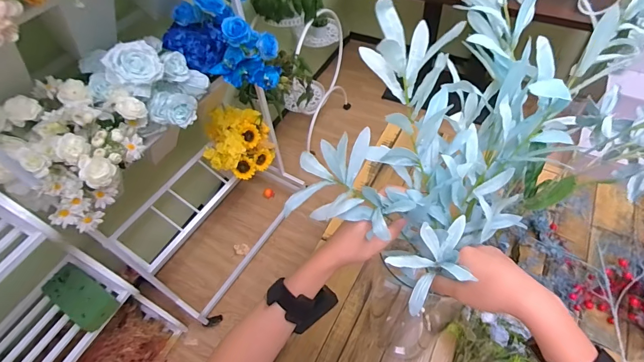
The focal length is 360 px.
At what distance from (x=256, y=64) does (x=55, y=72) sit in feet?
1.769

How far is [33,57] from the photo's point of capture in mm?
891

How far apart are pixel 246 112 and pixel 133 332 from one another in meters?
0.908

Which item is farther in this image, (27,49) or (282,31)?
(282,31)

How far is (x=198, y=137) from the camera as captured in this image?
1443 mm

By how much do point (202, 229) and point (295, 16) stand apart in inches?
41.39

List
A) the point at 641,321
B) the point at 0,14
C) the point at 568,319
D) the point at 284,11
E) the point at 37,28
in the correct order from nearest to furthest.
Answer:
the point at 568,319 → the point at 0,14 → the point at 641,321 → the point at 37,28 → the point at 284,11

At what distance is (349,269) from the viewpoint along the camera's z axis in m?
0.847

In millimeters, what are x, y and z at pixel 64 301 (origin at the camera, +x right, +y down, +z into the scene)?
(-761, 355, 1059)

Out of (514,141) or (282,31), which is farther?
(282,31)

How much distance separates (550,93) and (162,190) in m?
1.285

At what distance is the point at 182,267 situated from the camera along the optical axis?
5.396 ft

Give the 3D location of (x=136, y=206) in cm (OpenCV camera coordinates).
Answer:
(-66.1, 9.0, 127.6)

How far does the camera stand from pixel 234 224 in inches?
69.85

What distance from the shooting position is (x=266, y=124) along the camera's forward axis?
1449mm

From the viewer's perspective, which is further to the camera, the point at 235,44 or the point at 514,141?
the point at 235,44

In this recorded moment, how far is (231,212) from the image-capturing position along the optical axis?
5.860ft

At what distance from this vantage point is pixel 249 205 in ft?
5.914

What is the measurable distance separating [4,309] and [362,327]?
3.589 ft

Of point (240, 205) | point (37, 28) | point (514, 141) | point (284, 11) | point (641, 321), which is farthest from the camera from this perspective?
point (240, 205)

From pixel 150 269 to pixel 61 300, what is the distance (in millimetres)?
269

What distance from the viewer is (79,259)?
4.017ft

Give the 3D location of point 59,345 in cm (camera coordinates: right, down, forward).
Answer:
(-76.7, 48.1, 105.0)
